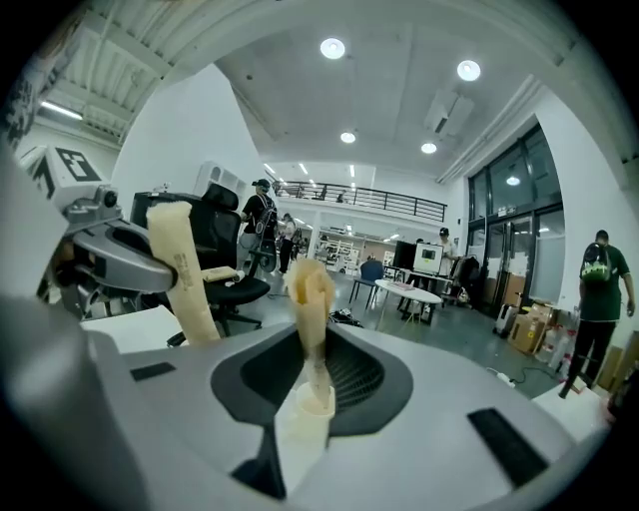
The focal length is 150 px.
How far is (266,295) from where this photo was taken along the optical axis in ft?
6.903

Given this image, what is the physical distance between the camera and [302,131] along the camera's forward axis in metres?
5.395

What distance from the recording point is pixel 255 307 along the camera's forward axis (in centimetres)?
164.5

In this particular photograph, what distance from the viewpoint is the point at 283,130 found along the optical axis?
5.495 metres

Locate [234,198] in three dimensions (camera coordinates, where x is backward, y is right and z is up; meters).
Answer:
(-1.248, -0.781, 0.492)

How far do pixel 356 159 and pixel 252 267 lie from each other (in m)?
6.725

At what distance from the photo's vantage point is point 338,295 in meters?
2.809

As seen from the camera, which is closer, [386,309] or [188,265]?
[188,265]

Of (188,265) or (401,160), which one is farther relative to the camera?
(401,160)

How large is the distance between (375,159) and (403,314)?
626.4 cm

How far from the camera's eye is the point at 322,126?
16.283ft

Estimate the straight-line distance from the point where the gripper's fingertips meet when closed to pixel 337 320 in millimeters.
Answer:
1500

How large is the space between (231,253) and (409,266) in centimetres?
268.5

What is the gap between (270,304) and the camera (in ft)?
5.987

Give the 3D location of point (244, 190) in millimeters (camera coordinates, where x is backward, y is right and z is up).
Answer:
(-3156, -1728, 1421)

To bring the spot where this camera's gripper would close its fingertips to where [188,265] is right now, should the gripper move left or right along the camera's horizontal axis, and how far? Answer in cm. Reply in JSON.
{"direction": "left", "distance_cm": 11.2}

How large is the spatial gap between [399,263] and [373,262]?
0.478m

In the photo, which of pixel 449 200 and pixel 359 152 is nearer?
pixel 449 200

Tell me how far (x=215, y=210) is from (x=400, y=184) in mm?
6756

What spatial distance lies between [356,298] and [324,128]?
20.590 feet

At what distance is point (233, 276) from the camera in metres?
1.049

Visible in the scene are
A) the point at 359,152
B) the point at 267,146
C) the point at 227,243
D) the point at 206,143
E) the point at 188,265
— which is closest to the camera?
the point at 188,265

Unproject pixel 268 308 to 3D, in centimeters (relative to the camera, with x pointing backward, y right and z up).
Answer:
(-171.0, -61.1, -70.3)

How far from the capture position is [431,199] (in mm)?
5165

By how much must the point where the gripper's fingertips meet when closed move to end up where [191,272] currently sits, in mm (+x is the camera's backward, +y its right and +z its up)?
(-8, -111, 33)

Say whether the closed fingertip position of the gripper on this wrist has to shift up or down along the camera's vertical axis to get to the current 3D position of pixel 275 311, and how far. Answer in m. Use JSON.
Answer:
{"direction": "down", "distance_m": 0.667}

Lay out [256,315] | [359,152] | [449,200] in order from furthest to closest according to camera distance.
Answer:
[359,152]
[449,200]
[256,315]
